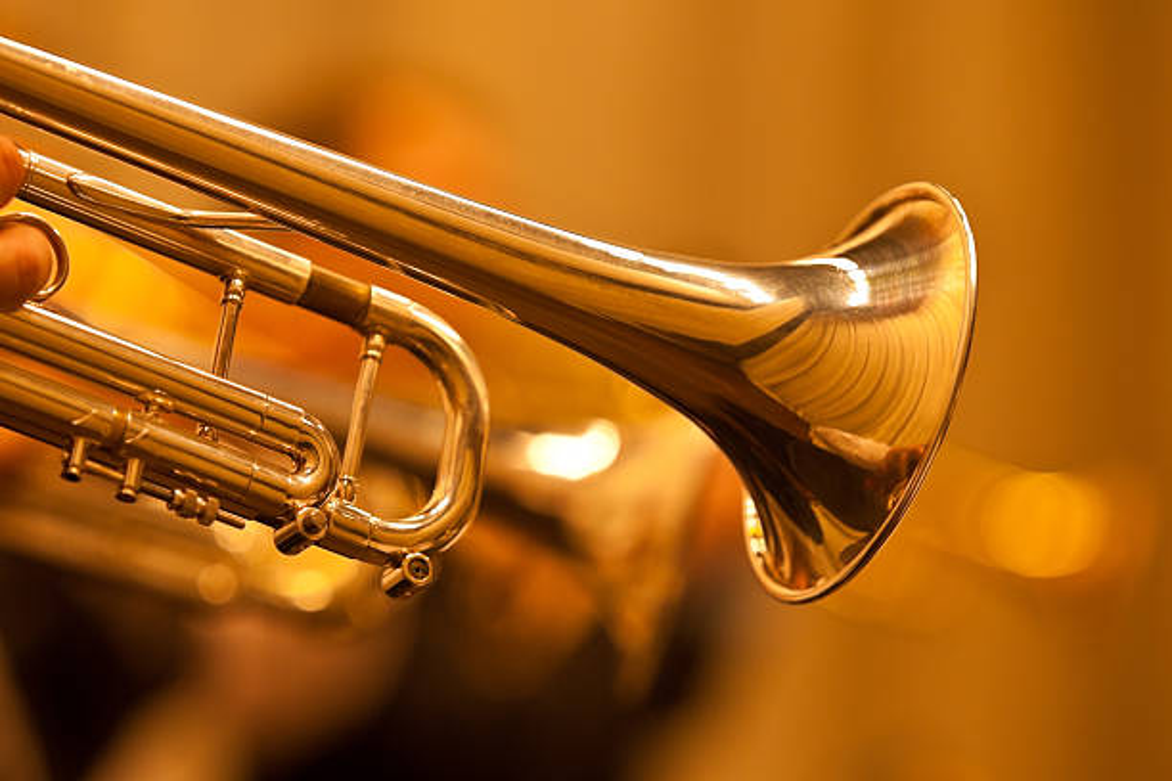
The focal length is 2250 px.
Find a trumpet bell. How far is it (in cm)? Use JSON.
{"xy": [847, 387], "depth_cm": 62.6}
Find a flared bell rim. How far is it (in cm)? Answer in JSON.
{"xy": [939, 427], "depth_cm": 61.2}
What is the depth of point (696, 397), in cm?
62.4
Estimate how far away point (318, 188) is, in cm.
57.4
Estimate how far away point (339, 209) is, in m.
0.58
